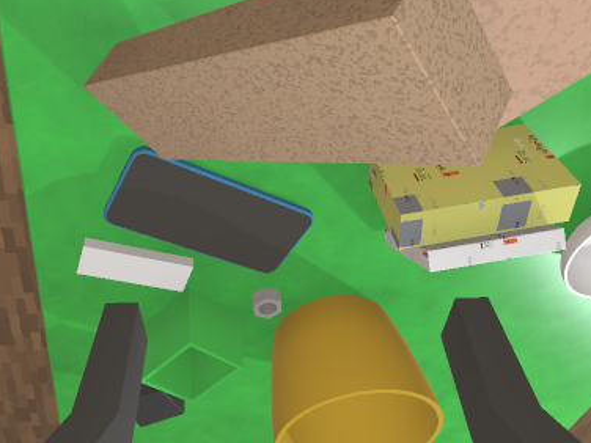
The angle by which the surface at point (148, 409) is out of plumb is 90 deg.
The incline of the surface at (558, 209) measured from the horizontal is 0 deg.
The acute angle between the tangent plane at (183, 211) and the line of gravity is 90 deg.
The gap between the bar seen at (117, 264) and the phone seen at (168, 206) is 14 mm.
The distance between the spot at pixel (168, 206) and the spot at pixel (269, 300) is 139 mm.
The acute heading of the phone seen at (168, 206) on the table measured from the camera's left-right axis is 33 deg.
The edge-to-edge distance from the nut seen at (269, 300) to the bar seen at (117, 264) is 67 mm.
